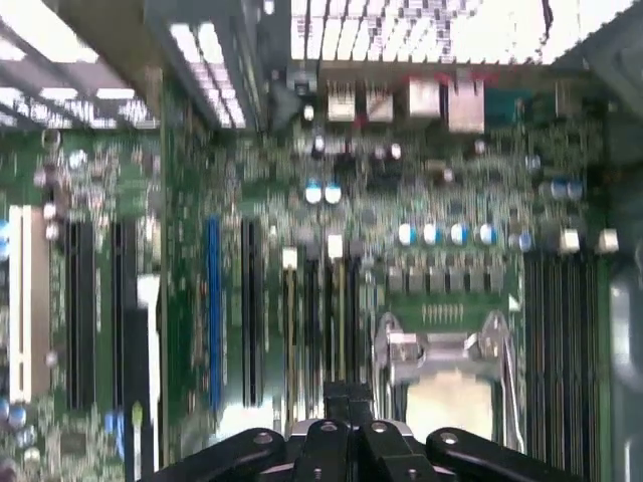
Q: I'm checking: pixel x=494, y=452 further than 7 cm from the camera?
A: Yes
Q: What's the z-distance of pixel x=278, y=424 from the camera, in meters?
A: Approx. 0.195 m
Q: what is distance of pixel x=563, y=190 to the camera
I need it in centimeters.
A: Approx. 20.0 cm
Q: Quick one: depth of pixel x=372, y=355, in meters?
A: Approx. 0.197 m
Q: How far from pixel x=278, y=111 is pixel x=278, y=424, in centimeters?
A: Approx. 15.3 cm
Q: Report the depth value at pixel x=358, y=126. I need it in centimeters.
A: Approx. 19.1 cm
